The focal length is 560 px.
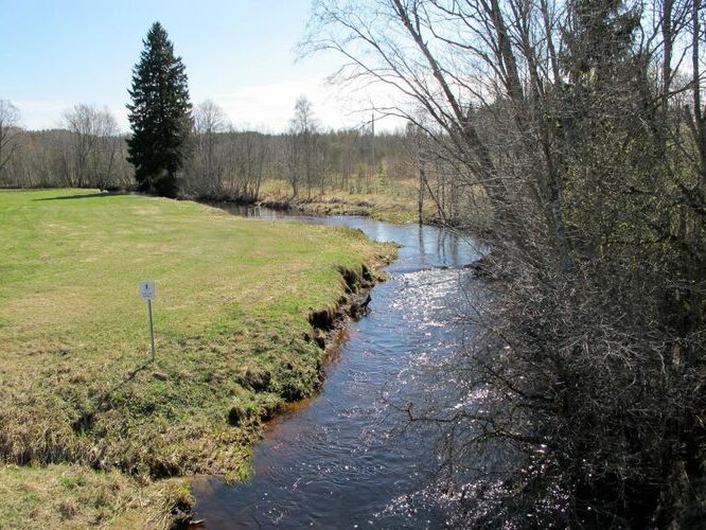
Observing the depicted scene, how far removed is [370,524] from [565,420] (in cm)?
243

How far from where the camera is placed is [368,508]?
6562mm

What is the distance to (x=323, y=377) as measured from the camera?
10602mm

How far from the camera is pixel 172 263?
664 inches

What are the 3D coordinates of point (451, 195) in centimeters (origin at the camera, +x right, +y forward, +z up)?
(166, 955, 118)

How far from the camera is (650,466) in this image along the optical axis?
18.4 ft

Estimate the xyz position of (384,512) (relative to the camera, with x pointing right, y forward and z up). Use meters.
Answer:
(0.36, 6.45, -2.84)

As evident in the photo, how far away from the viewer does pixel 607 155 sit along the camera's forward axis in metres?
5.95

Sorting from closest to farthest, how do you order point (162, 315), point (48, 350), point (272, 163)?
point (48, 350) → point (162, 315) → point (272, 163)

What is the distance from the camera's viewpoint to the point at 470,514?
621 centimetres

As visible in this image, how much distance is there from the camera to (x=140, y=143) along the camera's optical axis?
45375mm

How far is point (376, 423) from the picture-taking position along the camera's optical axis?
8648 millimetres

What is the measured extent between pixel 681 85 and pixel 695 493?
4.15 metres

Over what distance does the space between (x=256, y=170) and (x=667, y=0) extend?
5627cm

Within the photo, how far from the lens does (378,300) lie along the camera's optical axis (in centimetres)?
1647

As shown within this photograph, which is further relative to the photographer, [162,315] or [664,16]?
[162,315]

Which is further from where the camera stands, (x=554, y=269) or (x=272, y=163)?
(x=272, y=163)

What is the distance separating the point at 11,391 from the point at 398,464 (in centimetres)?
553

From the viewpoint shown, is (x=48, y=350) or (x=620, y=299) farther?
(x=48, y=350)

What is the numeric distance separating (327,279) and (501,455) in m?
9.46

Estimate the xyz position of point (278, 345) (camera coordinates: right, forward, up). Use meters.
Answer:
(-1.41, 10.64, -1.51)

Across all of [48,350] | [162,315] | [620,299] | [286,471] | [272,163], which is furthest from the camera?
[272,163]

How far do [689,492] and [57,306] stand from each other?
11.7 metres
